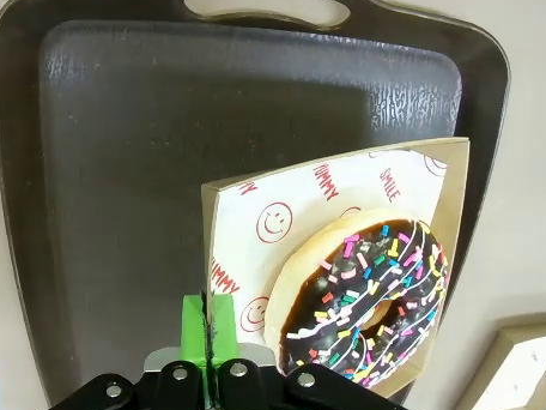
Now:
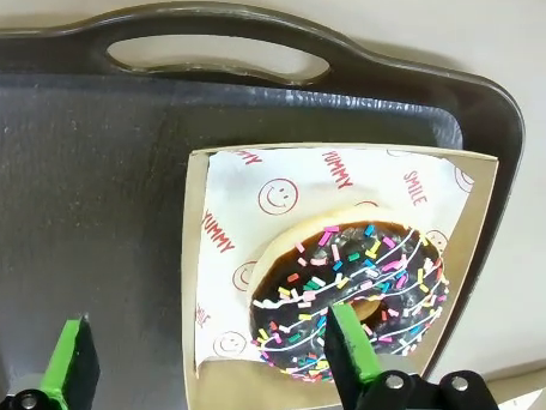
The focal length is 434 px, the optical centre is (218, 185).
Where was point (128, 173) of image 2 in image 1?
[194, 101]
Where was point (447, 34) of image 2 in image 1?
out of view
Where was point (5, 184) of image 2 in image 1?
[89, 112]
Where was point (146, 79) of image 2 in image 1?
[211, 25]
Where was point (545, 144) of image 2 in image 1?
[537, 91]
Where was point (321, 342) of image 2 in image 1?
hidden
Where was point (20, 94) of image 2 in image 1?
[109, 37]
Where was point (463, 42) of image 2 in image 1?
[457, 1]
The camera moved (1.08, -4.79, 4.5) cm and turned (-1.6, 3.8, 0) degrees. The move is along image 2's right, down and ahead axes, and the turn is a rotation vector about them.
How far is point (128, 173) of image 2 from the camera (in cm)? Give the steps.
Same point in image 1: (194, 101)
Lens distortion: small
With the camera's turn undone = (194, 101) rotated by (1.6, -3.8, 0) degrees = (165, 88)
Disparity in y = 88 - 173 = -85 px
Pixels from centre = 88 - 185 = -97 px
Depth = (focal length * move down - pixels from centre * move ahead) / disparity = (434 * (-4.79) - (-97) * 4.5) / (-85) = (-2078.86 - (-436.5)) / (-85) = -1642.36 / (-85) = 19.3 cm
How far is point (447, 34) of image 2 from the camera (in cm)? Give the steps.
Same point in image 1: out of view, so can't triangulate
Depth: about 17.8 cm
